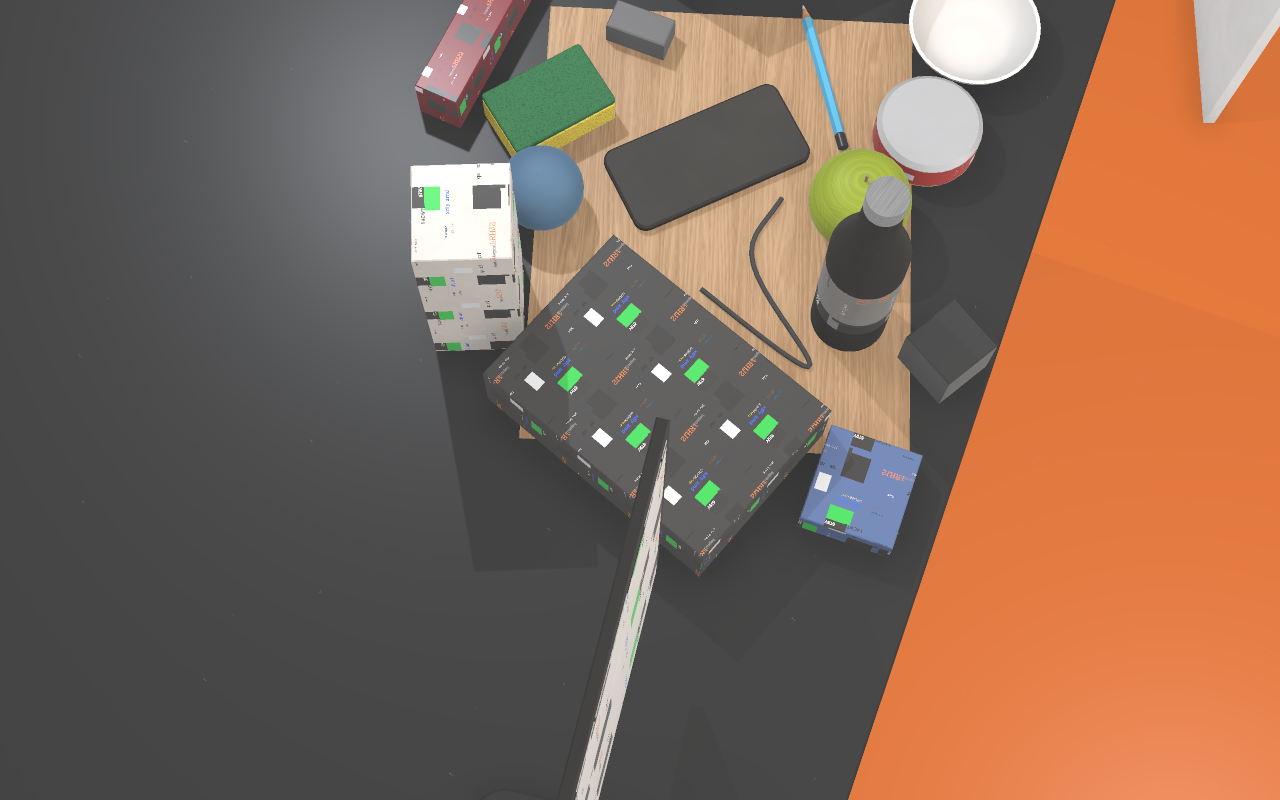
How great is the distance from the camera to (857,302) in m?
1.370

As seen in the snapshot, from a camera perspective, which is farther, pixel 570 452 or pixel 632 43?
pixel 632 43

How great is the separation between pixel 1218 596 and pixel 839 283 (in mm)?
1106

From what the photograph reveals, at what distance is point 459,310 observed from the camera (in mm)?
1384

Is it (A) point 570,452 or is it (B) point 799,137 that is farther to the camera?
(B) point 799,137

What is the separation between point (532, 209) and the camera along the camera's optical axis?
4.755ft

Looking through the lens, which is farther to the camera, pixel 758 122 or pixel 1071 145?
pixel 1071 145

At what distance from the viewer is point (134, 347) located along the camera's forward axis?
57.77 inches

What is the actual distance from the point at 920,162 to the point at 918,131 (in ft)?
0.088

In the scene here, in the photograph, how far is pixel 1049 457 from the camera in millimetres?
2311

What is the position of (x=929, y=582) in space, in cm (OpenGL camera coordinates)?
(34.9, -22.0, -226.1)

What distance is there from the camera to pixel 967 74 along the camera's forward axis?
1.539m

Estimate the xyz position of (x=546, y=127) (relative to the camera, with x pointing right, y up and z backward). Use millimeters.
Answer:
(-74, 216, -1491)

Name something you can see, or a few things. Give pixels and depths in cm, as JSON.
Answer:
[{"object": "box", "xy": [860, 491], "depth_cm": 140.9}]

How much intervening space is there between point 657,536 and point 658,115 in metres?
0.465

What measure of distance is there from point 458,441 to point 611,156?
10.41 inches

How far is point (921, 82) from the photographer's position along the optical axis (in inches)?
59.26

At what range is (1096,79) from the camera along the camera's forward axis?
2.469 metres
